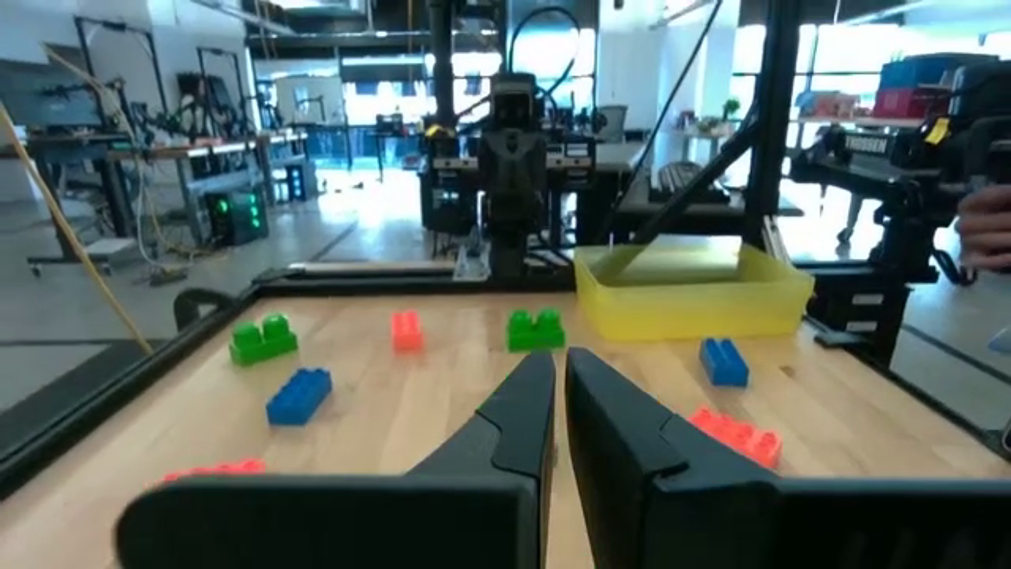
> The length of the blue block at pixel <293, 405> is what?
Estimated 2.6 inches.
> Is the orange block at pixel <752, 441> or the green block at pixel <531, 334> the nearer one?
It looks like the orange block is nearer.
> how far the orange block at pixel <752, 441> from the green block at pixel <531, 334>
Around 10.0 inches, point to point.
